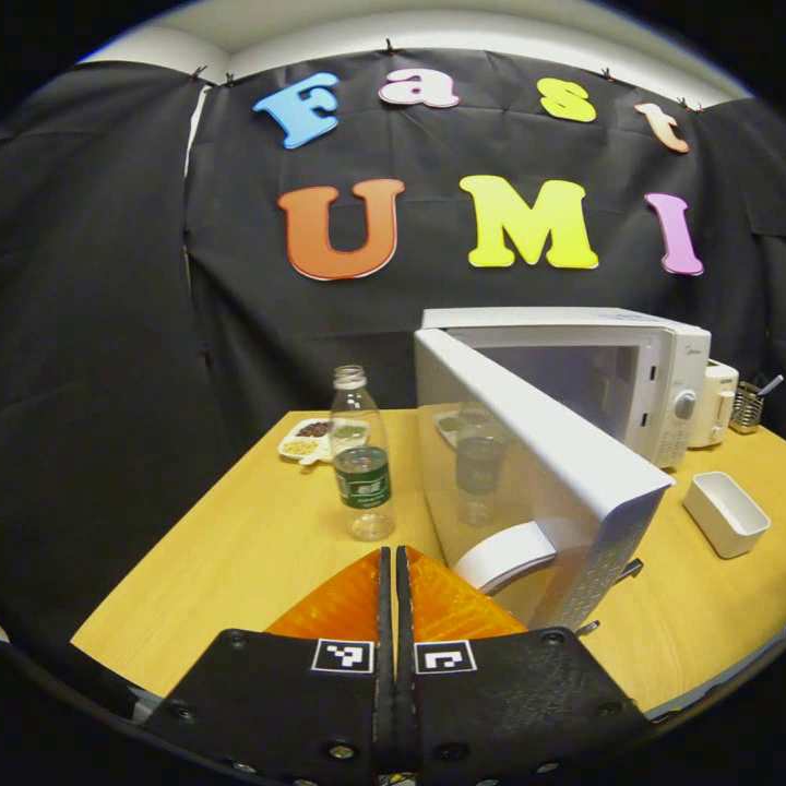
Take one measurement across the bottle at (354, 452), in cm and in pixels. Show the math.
Actual size: about 5.6 cm
Opposite edges: (332, 455), (387, 450)
Size in the image = sqrt((387 - 332)^2 + (455 - 450)^2) = 55 px
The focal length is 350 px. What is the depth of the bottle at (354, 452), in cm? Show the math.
Depth = focal length * actual size / size in the image = 350 * 5.6 / 55 = 35.6 cm
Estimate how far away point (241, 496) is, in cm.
45.3
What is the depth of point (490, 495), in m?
0.177
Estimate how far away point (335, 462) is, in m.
0.348
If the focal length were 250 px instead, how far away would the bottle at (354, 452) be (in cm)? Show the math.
Depth = focal length * actual size / size in the image = 250 * 5.6 / 55 = 25.5 cm
